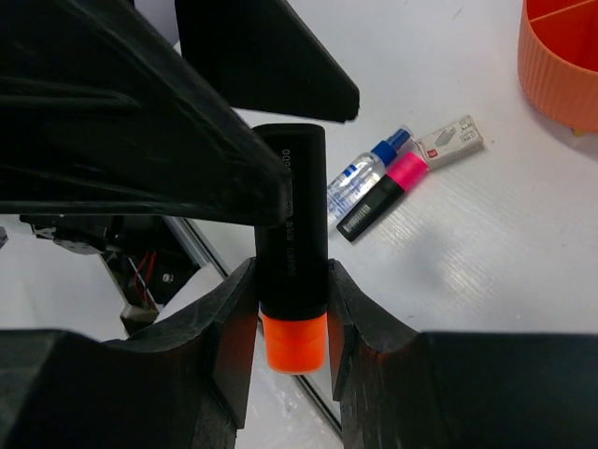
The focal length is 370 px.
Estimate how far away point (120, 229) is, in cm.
42.3
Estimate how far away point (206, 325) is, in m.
0.080
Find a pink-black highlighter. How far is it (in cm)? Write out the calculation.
Location: (407, 172)
Endpoints: (343, 236), (420, 159)
Apparent size = sqrt((420 - 343)^2 + (236 - 159)^2) = 109 px
Real size: about 10.5 cm
Distance = focal length * real size / apparent size = 370 * 10.5 / 109 = 35.6 cm
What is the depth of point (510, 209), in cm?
31.7
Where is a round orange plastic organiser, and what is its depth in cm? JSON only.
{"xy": [559, 28], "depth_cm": 26.3}
